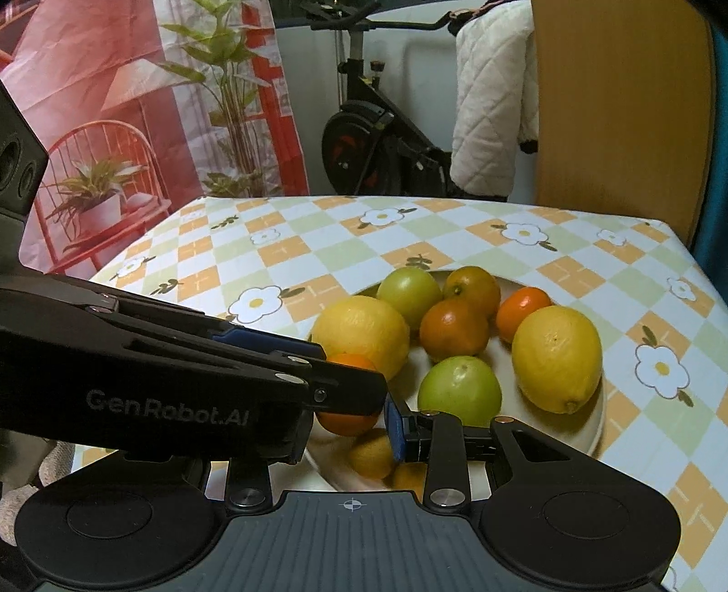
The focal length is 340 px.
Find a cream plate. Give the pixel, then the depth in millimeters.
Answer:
(592, 424), 145 millimeters

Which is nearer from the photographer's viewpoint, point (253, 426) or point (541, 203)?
point (253, 426)

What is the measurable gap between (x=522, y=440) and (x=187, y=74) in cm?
112.9

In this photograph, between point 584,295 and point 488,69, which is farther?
point 488,69

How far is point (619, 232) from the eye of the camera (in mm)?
323

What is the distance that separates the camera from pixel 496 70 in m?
0.512

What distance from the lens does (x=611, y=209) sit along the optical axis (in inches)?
16.45

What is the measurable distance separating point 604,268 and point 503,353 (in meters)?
0.179

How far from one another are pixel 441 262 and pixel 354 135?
106.9cm

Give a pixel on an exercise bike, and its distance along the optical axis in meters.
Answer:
[378,132], 1.059 meters

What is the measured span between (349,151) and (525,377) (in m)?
1.286

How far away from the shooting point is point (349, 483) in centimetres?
15.6

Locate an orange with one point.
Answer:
(348, 424)

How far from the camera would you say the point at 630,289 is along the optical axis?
0.243 m

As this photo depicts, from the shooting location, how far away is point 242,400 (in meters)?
0.069

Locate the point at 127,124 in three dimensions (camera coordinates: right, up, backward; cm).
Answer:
(-63.3, 55.5, -69.1)

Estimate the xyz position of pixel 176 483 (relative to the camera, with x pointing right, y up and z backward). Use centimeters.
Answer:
(-3.5, -3.3, -5.7)

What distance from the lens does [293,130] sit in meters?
1.044

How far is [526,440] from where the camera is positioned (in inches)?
3.06

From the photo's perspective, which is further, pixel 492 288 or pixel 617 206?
pixel 617 206
